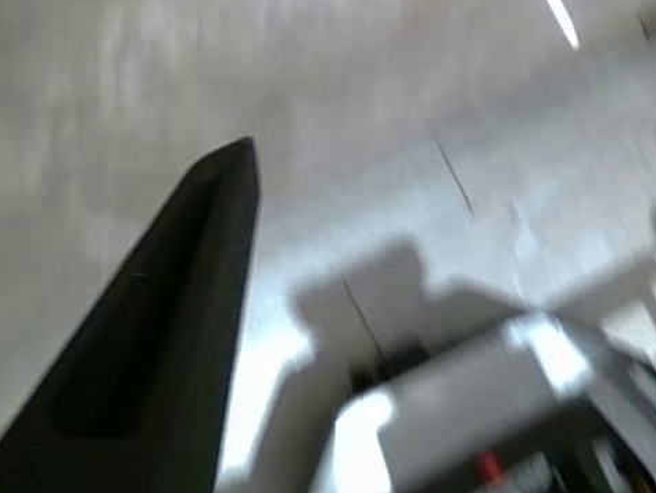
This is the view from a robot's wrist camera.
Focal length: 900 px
From where the picture was taken, the surface at x=3, y=218 is about 28.4 centimeters away.
The depth of the surface at x=117, y=168 is 29.1 centimeters.
The range from the camera to the surface at x=332, y=146 is 30.5 centimeters.
Straight-line distance, the surface at x=351, y=9 to the surface at x=117, y=168: 9.6 centimeters.
The distance separating the surface at x=332, y=146 and the surface at x=100, y=152 is roughly 7.5 centimeters.
The estimated depth of the surface at x=351, y=9 from the camera is 31.0 centimeters.
The distance between the lens and the surface at x=86, y=146 is 29.0 centimeters.
